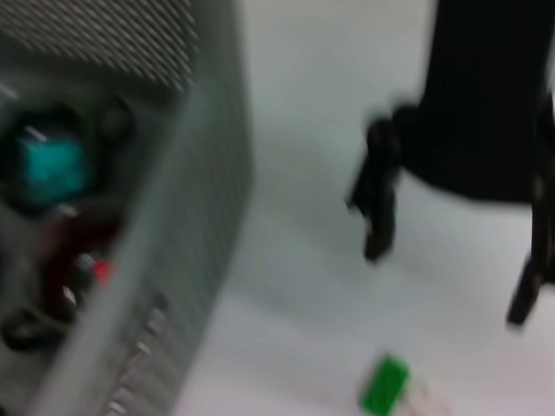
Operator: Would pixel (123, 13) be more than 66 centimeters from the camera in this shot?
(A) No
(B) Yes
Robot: A
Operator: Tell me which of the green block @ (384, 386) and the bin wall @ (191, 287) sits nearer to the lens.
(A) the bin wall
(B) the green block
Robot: A
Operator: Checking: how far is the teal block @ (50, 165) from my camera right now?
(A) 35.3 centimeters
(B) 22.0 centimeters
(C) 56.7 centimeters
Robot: A
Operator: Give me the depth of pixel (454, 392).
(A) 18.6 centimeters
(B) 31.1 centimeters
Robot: B
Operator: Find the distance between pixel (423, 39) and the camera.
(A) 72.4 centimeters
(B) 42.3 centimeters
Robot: B
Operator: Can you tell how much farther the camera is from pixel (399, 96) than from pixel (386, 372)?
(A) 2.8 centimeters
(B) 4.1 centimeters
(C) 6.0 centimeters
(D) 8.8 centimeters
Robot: D
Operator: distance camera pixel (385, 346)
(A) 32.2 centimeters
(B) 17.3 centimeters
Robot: A
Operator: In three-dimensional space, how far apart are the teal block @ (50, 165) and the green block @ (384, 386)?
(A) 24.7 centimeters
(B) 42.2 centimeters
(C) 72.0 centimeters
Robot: A
